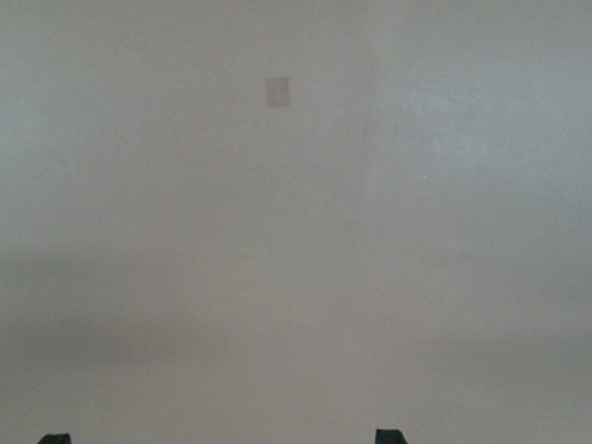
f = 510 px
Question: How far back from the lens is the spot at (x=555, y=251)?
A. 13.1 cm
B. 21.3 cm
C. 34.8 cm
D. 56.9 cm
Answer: D.

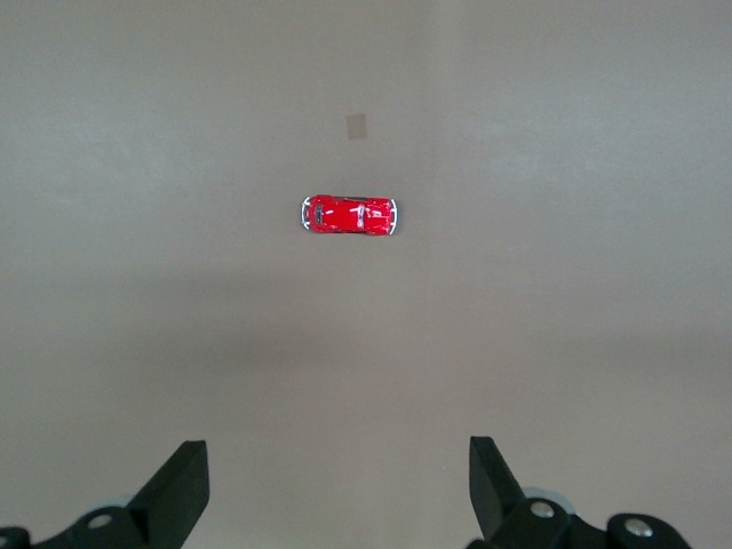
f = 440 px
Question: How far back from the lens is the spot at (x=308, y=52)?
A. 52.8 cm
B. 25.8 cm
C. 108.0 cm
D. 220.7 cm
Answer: A.

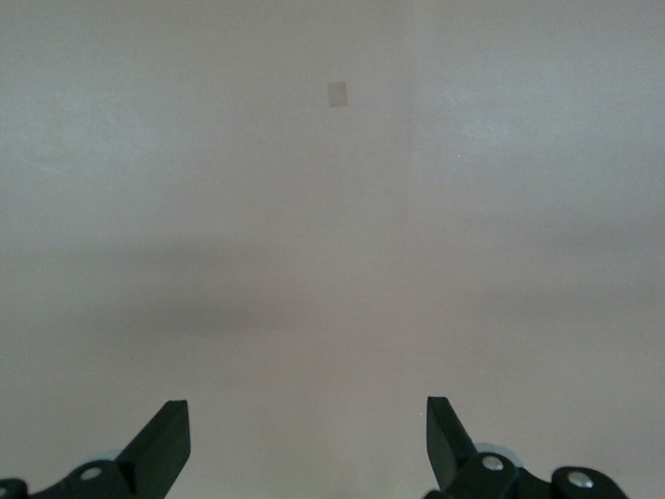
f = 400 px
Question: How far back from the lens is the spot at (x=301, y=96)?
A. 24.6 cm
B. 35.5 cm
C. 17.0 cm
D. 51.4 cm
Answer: D.

